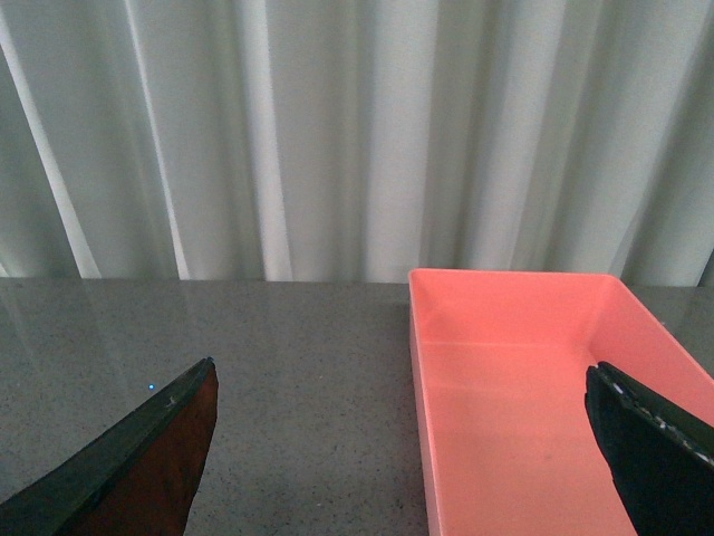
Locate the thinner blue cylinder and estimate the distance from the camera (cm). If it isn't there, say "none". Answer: none
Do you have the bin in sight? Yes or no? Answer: Yes
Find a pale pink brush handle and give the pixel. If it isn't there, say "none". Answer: none
